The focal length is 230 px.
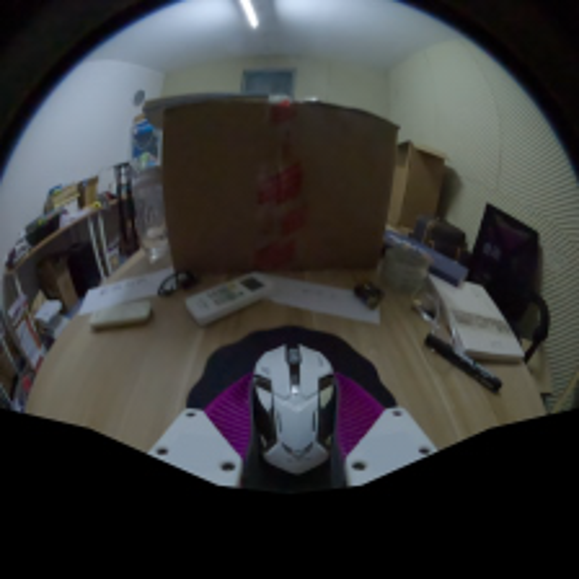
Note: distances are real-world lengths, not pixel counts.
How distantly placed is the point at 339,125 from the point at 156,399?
0.45 metres

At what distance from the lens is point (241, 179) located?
32.5 cm

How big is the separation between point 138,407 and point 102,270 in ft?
7.64

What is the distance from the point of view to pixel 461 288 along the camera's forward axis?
378 millimetres

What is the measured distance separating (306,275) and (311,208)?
123 millimetres

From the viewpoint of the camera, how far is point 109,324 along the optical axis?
0.25 m

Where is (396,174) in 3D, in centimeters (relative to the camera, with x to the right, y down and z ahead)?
(105.5, -113.1, 184.3)

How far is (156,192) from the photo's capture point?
0.39 meters

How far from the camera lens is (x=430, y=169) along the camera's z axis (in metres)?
1.48

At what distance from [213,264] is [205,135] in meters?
0.23

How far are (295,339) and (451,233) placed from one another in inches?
65.56

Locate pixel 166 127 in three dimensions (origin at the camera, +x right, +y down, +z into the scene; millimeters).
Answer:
(-200, -261, 251)

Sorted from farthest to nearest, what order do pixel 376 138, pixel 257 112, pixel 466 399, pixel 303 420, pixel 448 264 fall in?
pixel 448 264 → pixel 376 138 → pixel 257 112 → pixel 466 399 → pixel 303 420

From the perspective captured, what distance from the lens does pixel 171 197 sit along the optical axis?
1.045 feet

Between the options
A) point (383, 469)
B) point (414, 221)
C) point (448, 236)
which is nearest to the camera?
point (383, 469)

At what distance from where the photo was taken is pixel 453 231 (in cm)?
132.1

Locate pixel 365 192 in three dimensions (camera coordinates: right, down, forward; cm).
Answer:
(13.5, -17.2, 36.1)

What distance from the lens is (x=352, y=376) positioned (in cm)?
22.3

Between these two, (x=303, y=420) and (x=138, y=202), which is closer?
(x=303, y=420)

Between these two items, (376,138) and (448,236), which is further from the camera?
(448,236)

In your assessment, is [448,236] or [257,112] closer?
[257,112]

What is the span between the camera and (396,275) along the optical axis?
0.39 meters
